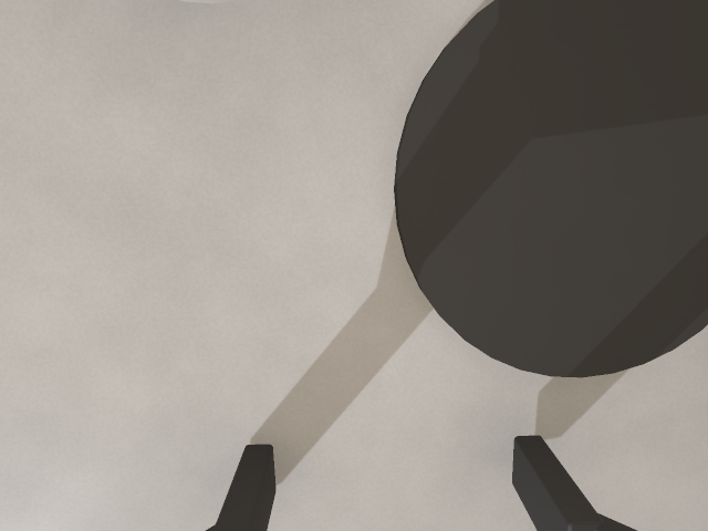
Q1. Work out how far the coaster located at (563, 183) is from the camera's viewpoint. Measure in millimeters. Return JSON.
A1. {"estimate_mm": 112}

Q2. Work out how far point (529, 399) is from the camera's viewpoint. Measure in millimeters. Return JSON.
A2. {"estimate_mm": 127}

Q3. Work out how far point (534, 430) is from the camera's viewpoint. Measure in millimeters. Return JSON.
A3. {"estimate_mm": 129}

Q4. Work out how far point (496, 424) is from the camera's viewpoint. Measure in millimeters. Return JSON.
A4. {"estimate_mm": 127}

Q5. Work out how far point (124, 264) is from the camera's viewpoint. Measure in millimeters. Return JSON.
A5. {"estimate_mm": 110}

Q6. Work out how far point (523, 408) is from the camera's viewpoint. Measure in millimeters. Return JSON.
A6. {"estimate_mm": 127}

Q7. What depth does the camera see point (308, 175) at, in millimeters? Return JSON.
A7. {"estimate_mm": 110}

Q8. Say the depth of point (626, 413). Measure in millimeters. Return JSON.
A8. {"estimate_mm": 130}

